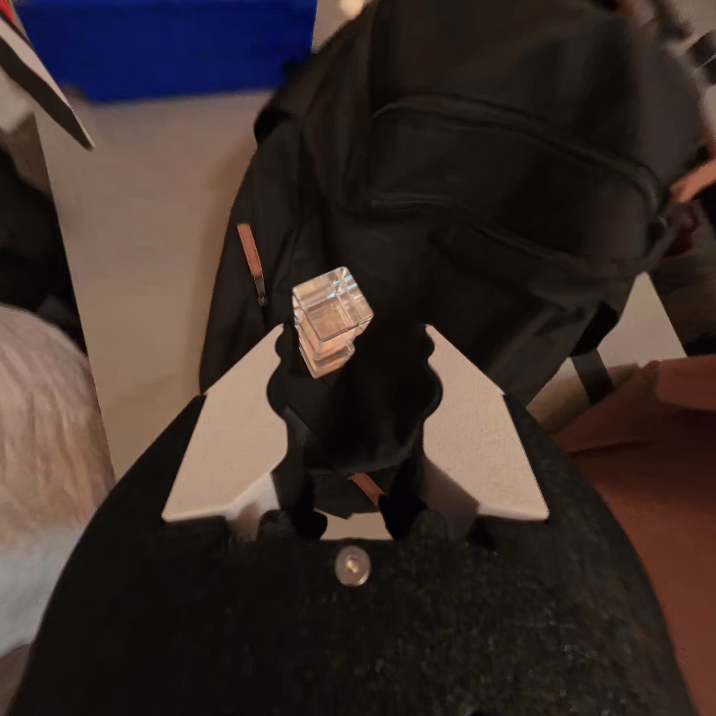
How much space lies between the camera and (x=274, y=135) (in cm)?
26.2

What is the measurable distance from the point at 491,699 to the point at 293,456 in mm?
53

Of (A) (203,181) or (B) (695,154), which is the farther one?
(A) (203,181)

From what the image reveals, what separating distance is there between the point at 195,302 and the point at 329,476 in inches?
9.50

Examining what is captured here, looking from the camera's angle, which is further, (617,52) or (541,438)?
(617,52)

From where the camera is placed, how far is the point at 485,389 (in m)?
0.094

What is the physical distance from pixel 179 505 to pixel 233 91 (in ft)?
1.704

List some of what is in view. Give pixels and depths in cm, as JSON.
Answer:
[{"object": "backpack", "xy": [465, 193], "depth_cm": 22.9}, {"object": "blue box", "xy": [166, 43], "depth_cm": 31.9}]

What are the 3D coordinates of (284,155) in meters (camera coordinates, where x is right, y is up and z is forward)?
(-0.065, 0.180, 0.268)

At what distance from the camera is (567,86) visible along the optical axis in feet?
0.567

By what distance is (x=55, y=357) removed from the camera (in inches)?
13.44

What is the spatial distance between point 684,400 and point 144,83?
0.617 metres

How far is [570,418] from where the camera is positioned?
39.7 centimetres

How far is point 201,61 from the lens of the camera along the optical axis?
1.137 ft

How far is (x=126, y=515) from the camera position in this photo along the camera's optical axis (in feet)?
0.199

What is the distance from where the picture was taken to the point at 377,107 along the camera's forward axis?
0.218 m

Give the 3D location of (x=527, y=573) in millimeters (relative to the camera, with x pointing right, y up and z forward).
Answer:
(28, -35, 49)
